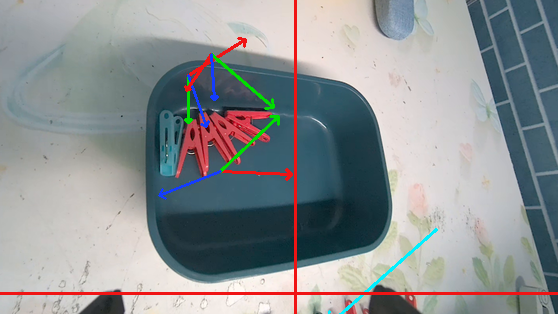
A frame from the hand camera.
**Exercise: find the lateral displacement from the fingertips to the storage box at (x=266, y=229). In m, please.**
right 0.020 meters

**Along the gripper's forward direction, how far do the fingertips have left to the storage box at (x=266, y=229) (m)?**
0.149 meters

